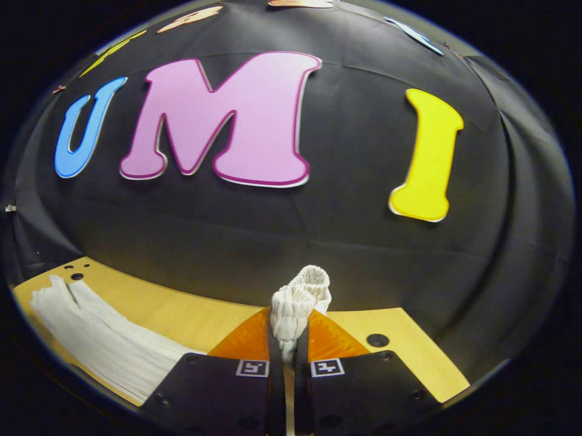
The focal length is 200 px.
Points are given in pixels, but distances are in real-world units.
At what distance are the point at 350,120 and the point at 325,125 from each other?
0.162 ft

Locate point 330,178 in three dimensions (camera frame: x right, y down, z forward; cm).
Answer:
(7.2, -8.2, 34.6)

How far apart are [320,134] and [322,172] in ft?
0.262

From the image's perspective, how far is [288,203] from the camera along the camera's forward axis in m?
0.358

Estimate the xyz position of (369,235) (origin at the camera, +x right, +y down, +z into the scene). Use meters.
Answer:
(0.169, 0.043, 0.392)

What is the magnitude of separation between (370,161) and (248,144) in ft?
0.747

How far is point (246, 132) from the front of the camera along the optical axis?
303 mm

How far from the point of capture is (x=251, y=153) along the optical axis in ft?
1.038

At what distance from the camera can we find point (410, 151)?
1.076ft

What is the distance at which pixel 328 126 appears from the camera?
310 millimetres

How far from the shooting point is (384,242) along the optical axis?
399mm

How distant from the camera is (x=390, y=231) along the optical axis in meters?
0.391

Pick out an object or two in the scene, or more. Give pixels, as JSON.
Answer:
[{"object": "gathered elastic waist", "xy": [301, 297]}, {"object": "legs", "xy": [99, 339]}]

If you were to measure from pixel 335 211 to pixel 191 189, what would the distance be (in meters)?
0.284

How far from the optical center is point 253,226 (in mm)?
369
